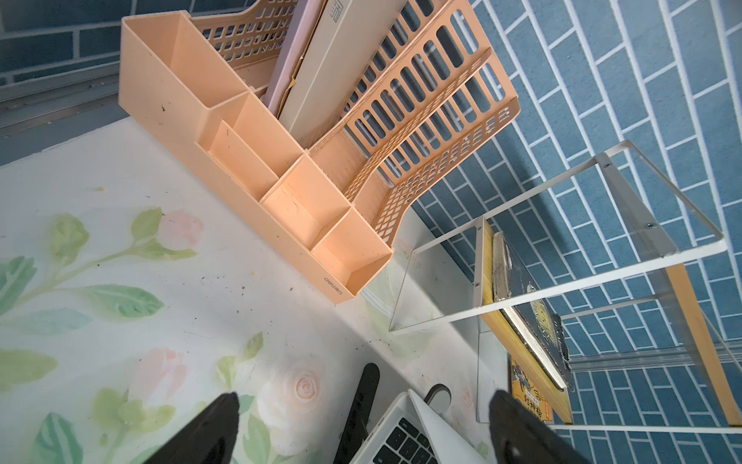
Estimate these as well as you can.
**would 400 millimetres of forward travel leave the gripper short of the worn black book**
No

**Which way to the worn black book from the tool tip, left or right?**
Right

